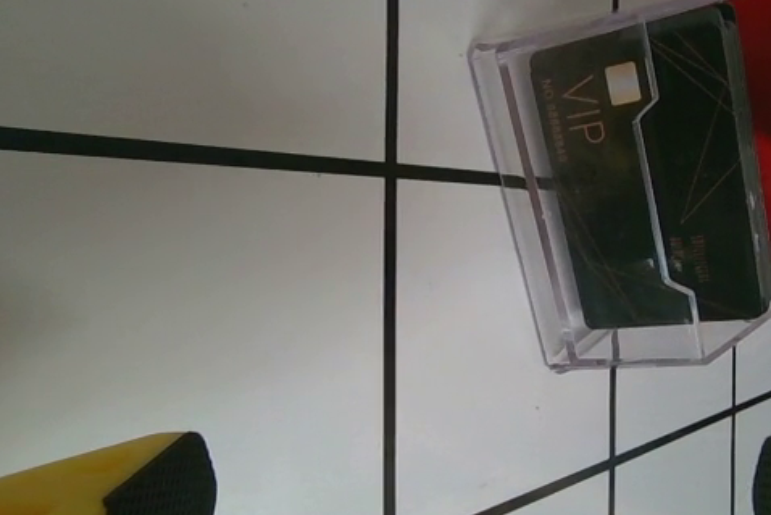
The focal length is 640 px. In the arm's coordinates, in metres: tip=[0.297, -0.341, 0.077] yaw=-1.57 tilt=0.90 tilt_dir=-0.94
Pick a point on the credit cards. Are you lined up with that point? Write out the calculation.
Credit cards: at (671, 163)
Where the gripper would land if it went straight down: (265, 389)
Offset right in the picture ≈ 0.101 m
Offset up in the picture ≈ 0.055 m
Picture right, in the arm's axes = (cos(yaw), sin(yaw)) = (cos(-1.57), sin(-1.57)) = (0.001, -1.000)
Picture up, in the arm's axes = (-sin(yaw), cos(yaw)) = (1.000, 0.001)
Move = offset right × picture right + offset up × picture up = 0.101 × (0.001, -1.000) + 0.055 × (1.000, 0.001) = (0.055, -0.101) m
Target = tip + move = (0.297, -0.341) + (0.055, -0.101) = (0.352, -0.442) m
Distance to move = √(0.055² + (-0.101)²) = 0.115 m
Lined up (within 0.02 m)? 0.115 ≥ 0.02, so no
